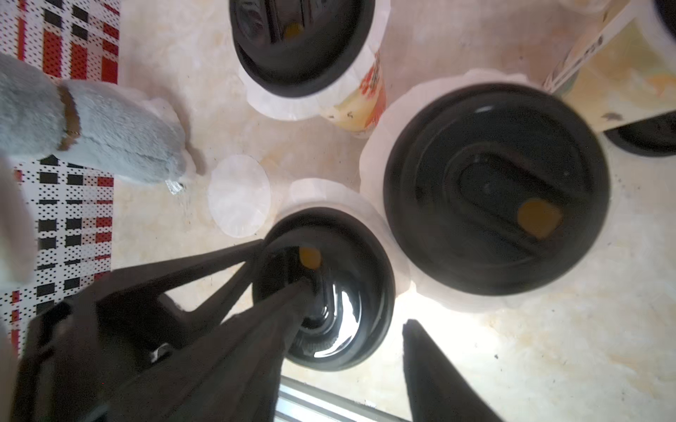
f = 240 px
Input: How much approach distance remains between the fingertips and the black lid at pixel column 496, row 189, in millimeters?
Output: 30 millimeters
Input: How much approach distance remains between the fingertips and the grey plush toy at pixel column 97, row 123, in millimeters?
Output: 249 millimeters
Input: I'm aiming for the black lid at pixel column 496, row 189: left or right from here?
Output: right
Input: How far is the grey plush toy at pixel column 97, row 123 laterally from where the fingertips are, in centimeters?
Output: left 31.4 centimeters
